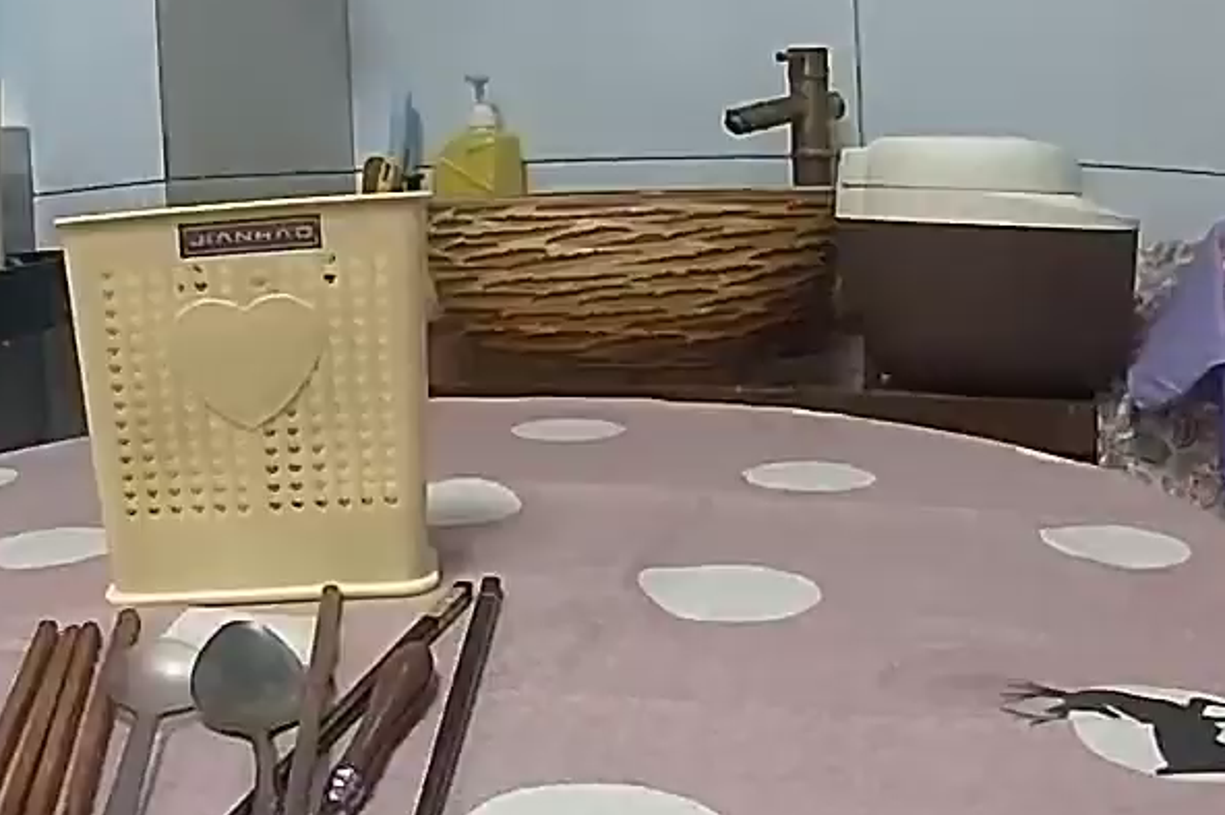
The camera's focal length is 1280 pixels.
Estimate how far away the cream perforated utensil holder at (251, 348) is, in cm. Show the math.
Actual span ≈ 12.9 cm
Edges: (87, 411), (424, 392)
Apparent span = sqrt((424 - 87)^2 + (411 - 392)^2) = 338 px
Distance = focal length * actual span / apparent span = 1280 * 12.9 / 338 = 48.9 cm
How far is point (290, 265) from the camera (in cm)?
45.8
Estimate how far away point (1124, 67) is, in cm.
114.0
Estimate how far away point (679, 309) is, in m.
0.982
